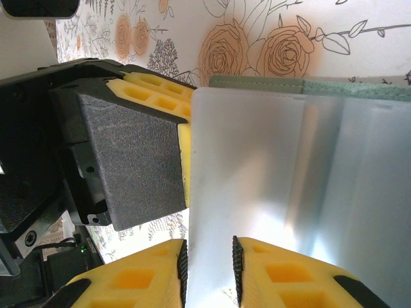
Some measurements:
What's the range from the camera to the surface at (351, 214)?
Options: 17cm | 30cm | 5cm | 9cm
9cm
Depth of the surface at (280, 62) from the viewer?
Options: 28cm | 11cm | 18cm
11cm
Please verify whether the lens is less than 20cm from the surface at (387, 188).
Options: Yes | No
Yes
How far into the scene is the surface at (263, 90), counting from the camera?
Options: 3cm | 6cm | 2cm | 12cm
12cm
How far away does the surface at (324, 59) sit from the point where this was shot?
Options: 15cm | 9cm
9cm
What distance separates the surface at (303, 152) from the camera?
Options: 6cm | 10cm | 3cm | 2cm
10cm
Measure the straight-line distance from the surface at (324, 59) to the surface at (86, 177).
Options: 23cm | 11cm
11cm
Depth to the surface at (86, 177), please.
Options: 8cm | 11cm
11cm
